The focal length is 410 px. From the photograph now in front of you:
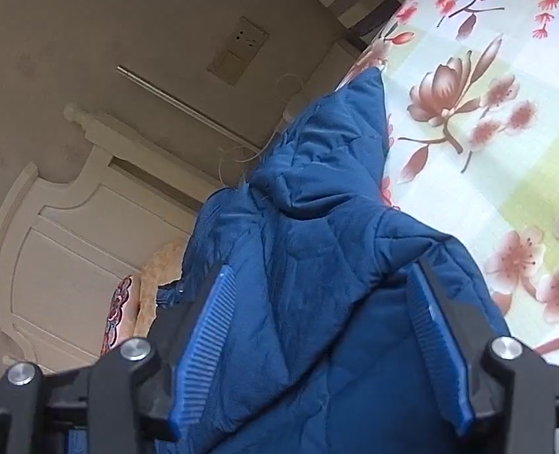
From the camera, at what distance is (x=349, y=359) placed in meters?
0.142

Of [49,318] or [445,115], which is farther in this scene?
[49,318]

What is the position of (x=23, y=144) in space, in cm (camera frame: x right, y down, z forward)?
(-83.0, -23.1, 110.9)

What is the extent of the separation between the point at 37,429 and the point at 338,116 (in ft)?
0.764

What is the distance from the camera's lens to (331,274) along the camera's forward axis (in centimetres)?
16.0

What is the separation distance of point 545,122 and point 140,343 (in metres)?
0.160

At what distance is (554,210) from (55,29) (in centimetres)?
120.8

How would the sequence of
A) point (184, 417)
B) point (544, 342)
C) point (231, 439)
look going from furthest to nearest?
point (231, 439) → point (544, 342) → point (184, 417)

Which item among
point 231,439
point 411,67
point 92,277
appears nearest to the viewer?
point 231,439

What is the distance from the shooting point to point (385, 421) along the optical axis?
4.63 inches

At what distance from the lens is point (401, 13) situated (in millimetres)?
312

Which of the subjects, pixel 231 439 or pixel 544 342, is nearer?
pixel 544 342

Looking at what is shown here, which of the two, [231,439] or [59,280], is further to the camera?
[59,280]

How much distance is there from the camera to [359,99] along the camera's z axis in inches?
10.23

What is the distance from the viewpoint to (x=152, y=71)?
101.1 centimetres

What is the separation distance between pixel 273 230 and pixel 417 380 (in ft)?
0.382

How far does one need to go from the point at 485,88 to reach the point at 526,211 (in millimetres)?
80

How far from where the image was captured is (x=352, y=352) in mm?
142

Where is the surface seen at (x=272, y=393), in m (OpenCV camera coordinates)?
(-0.004, 0.068, 0.157)

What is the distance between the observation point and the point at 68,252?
1.301m

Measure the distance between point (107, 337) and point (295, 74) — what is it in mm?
925

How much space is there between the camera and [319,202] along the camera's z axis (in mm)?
194

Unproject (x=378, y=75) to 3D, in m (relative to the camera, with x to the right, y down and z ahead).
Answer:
(0.073, -0.112, 0.282)
